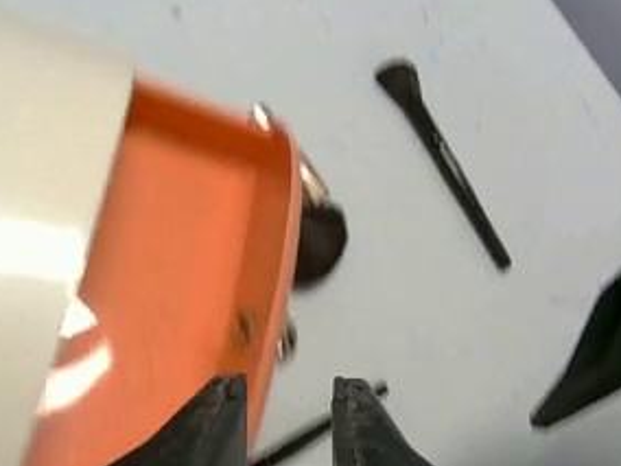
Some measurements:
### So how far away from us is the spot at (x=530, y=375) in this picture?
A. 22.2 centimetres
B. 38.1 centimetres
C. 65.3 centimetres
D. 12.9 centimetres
C

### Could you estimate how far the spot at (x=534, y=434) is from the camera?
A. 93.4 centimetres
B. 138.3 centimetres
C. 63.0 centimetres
C

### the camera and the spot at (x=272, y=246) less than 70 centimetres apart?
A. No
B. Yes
B

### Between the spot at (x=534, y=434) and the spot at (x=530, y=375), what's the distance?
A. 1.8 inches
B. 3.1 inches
A

